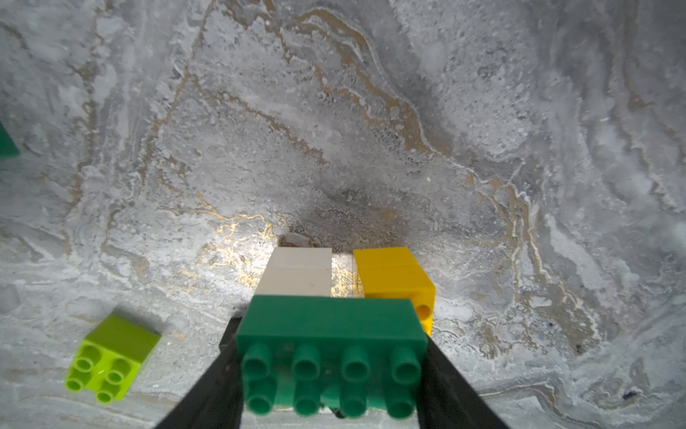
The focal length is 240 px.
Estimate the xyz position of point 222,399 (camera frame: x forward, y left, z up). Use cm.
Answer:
(7.1, 3.3, -5.3)

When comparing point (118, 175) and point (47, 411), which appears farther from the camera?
point (47, 411)

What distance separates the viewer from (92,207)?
0.408ft

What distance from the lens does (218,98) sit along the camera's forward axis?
11.4 centimetres

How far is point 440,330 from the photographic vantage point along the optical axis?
0.530 ft

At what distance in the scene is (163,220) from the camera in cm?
12.9

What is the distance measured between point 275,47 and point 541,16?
0.409 ft

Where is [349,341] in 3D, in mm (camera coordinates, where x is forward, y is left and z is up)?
(75, -5, -38)

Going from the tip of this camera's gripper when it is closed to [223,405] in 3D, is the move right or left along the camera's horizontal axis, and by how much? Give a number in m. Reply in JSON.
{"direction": "left", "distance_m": 0.033}

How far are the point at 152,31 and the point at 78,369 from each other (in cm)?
16.1

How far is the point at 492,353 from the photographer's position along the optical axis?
0.170 meters

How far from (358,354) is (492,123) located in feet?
0.404

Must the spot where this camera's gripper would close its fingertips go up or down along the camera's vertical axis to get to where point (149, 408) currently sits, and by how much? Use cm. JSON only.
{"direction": "down", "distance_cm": 7.7}

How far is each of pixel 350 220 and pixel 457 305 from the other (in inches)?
3.60

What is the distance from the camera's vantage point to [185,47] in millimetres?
107

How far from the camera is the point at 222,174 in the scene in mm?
124

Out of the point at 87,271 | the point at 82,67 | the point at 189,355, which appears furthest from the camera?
the point at 189,355

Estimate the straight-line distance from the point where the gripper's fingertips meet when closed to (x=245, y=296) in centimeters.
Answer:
7.3

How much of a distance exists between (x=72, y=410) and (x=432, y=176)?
27.3 centimetres

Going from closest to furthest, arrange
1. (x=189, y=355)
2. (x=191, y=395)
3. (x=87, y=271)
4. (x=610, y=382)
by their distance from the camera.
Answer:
(x=191, y=395), (x=87, y=271), (x=189, y=355), (x=610, y=382)

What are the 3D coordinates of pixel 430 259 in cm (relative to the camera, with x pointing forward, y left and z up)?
(14.5, -5.9, -2.8)

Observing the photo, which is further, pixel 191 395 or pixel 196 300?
pixel 196 300

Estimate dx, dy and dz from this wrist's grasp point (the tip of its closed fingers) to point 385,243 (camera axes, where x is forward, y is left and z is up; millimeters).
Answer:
(46, -30, 32)

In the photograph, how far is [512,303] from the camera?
15.8 centimetres

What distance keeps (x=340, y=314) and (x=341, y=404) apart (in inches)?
0.96

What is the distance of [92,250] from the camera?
5.15 inches

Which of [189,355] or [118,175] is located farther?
[189,355]
